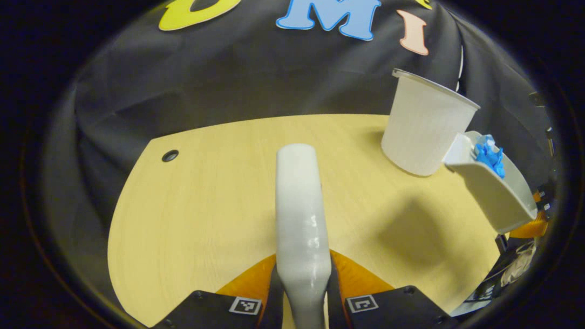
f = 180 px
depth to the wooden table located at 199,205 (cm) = 30.9
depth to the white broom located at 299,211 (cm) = 11.8
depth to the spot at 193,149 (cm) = 45.9
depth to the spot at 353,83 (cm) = 54.9
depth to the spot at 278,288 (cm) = 8.1
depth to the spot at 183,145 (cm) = 47.9
